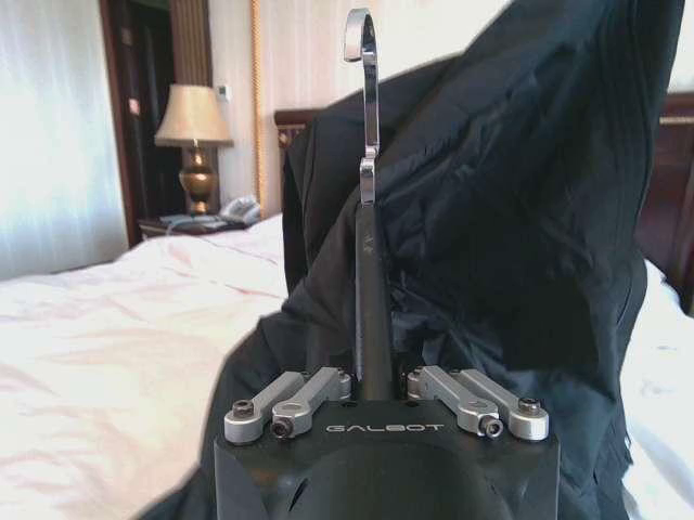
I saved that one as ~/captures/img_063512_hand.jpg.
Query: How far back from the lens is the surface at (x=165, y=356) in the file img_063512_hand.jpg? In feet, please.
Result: 2.7
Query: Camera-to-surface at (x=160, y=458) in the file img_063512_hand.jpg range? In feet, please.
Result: 1.8
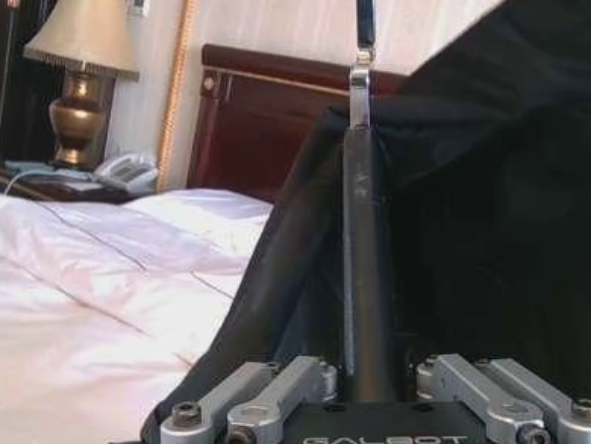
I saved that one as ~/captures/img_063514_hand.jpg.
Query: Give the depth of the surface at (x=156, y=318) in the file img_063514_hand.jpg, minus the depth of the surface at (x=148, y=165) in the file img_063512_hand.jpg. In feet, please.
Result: -7.9
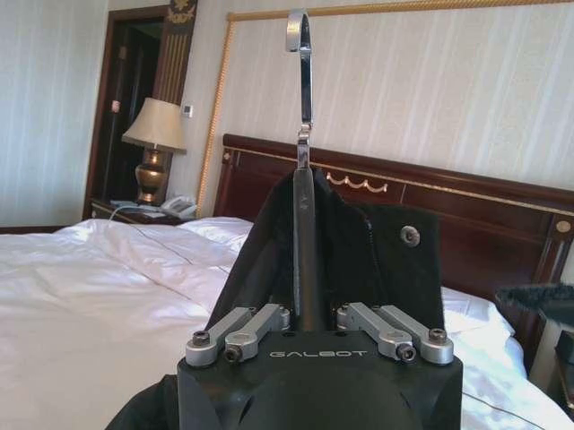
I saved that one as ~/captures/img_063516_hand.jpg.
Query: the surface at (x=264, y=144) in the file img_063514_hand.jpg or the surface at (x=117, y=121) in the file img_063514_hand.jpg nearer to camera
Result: surface at (x=264, y=144) in the file img_063514_hand.jpg
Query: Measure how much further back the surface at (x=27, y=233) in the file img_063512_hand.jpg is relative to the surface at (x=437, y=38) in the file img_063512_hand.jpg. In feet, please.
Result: 3.7
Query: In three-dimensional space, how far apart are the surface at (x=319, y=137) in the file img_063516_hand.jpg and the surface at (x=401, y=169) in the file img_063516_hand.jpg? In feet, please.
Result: 1.8
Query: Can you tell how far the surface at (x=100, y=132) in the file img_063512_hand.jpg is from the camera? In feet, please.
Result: 10.7
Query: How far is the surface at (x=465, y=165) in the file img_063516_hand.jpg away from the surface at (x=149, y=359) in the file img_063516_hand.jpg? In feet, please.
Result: 5.1
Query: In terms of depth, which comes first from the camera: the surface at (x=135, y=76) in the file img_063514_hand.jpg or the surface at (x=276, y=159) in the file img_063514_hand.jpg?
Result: surface at (x=276, y=159) in the file img_063514_hand.jpg
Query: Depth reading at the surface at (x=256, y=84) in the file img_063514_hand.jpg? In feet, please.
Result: 7.2
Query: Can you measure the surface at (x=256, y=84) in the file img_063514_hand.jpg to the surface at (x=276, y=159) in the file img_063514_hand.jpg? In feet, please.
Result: 1.0
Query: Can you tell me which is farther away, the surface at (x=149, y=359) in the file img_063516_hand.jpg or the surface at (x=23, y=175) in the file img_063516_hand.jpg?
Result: surface at (x=23, y=175) in the file img_063516_hand.jpg
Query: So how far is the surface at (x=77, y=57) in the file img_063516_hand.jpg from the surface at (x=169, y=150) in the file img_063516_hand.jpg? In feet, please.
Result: 5.1
